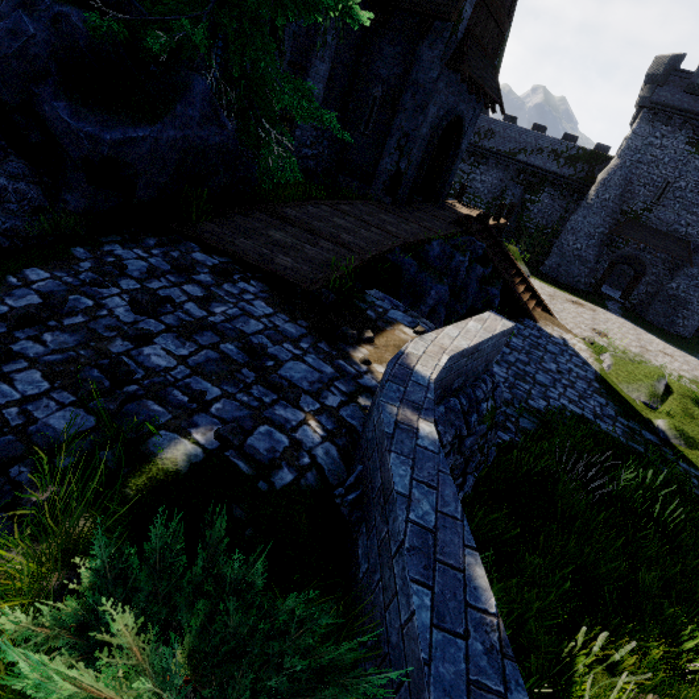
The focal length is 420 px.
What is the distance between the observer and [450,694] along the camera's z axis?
1.87m

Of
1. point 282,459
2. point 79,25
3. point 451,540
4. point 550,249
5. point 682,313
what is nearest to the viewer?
point 451,540

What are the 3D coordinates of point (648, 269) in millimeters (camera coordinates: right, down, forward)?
(23766, -6417, 33190)

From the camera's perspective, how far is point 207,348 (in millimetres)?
4483

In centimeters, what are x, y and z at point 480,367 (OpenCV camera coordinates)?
(191, 24, 615)

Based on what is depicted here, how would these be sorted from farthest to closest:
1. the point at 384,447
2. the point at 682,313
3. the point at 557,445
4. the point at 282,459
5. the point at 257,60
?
the point at 682,313 → the point at 557,445 → the point at 257,60 → the point at 282,459 → the point at 384,447

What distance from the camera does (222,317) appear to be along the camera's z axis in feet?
16.7

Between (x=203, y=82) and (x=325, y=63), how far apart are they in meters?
8.61

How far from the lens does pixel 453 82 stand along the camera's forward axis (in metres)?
14.8

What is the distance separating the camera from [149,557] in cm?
177

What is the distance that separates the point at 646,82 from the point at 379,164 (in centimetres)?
2805

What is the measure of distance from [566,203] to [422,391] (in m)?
40.5

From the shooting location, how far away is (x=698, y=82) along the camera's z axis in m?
27.8

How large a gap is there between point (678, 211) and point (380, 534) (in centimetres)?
3933

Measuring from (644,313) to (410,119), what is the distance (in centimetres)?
2970

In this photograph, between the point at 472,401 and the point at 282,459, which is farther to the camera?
the point at 472,401

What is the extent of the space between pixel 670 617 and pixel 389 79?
15.9 m

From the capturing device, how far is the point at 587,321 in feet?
85.5

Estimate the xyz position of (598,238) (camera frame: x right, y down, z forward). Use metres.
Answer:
(20.15, -9.10, 33.69)

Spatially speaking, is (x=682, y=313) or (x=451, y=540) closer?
(x=451, y=540)

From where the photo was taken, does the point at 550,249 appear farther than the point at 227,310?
Yes

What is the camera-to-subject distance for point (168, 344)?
4.34m

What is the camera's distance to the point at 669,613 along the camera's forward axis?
18.1 ft
